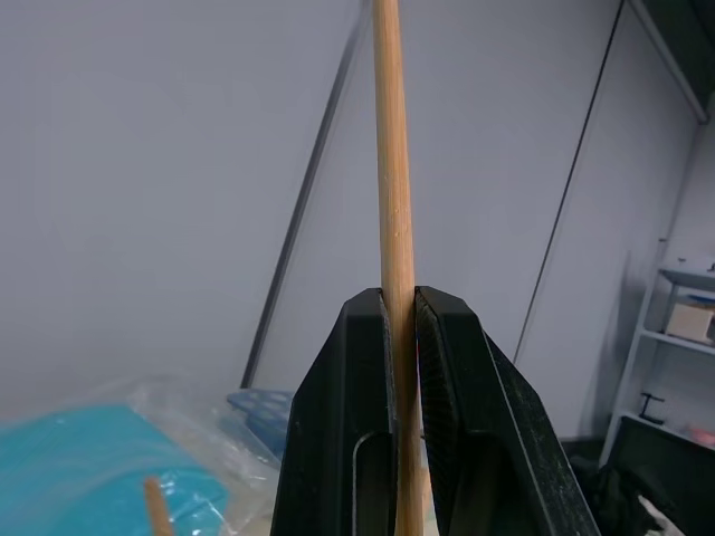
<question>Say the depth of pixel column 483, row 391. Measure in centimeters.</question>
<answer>6.3 centimeters</answer>
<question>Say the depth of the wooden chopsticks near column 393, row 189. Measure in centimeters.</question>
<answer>9.8 centimeters</answer>
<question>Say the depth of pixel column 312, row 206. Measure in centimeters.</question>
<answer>99.7 centimeters</answer>
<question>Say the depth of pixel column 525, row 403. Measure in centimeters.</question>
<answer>6.4 centimeters</answer>
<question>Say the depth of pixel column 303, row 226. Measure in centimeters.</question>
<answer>99.4 centimeters</answer>
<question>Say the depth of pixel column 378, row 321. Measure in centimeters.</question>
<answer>7.7 centimeters</answer>
